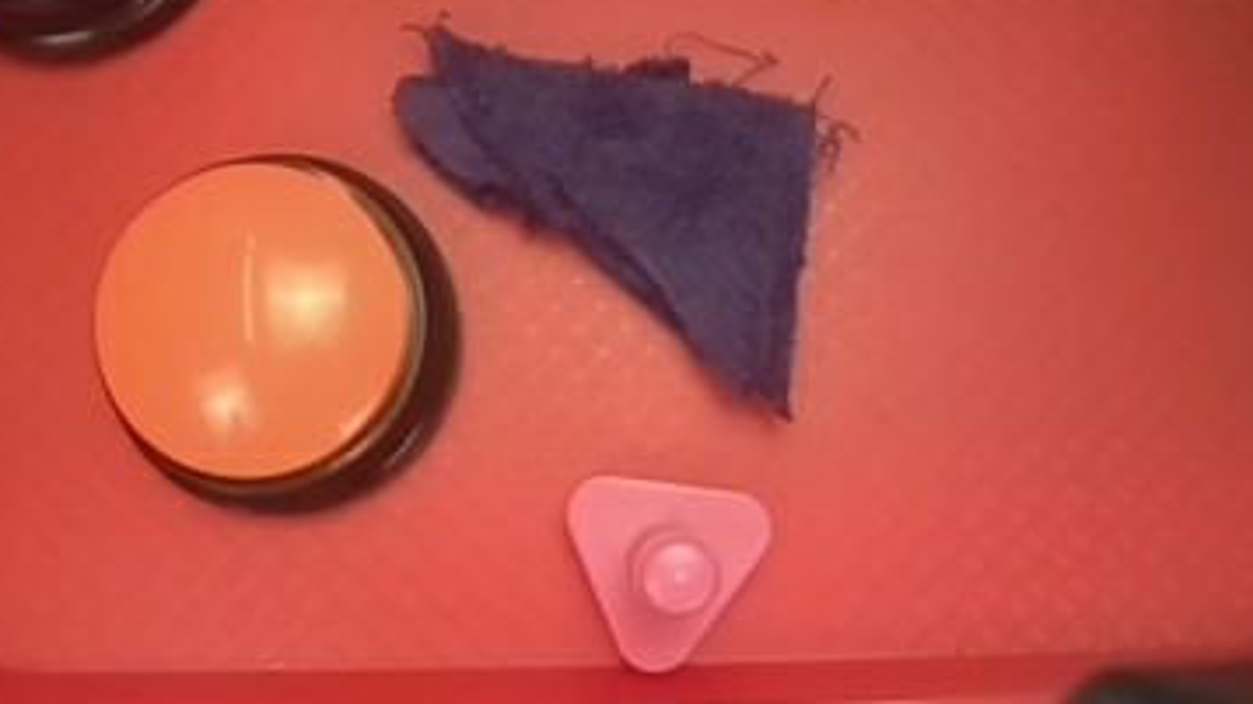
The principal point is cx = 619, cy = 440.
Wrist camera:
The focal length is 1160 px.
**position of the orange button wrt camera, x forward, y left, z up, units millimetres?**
251, 78, 26

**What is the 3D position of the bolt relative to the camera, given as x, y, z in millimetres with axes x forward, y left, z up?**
270, -11, -30

